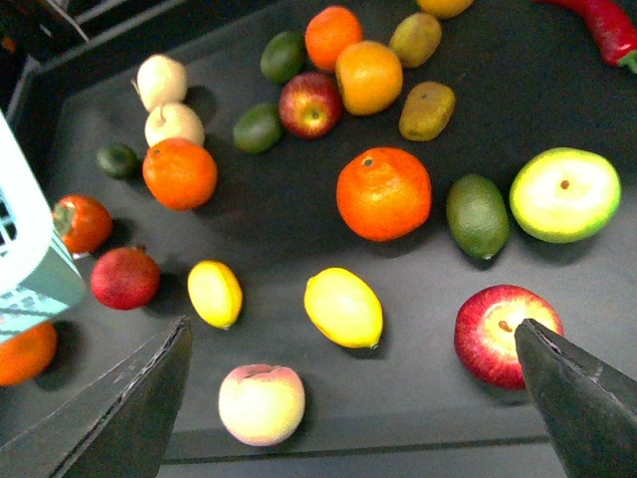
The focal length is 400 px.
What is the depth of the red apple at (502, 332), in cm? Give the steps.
True size ≈ 8.2 cm
Opposite edges: (472, 374), (532, 293)
Size in the image = √((532 - 472)² + (374 - 293)²) = 101 px
Depth = focal length × true size / size in the image = 400 × 8.2 / 101 = 32.5 cm
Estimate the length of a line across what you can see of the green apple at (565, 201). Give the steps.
True size ≈ 8.4 cm
Opposite edges: (565, 147), (565, 242)
Size in the image = 242 - 147 = 95 px
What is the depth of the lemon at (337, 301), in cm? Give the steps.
True size ≈ 9.0 cm
Opposite edges: (313, 277), (377, 341)
Size in the image = √((377 - 313)² + (341 - 277)²) = 91 px
Depth = focal length × true size / size in the image = 400 × 9.0 / 91 = 39.6 cm
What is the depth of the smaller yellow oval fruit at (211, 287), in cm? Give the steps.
True size ≈ 8.5 cm
Opposite edges: (199, 262), (231, 325)
Size in the image = √((231 - 199)² + (325 - 262)²) = 71 px
Depth = focal length × true size / size in the image = 400 × 8.5 / 71 = 47.9 cm
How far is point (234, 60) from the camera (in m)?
0.655
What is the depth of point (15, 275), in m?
0.229
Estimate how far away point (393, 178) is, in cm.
36.4
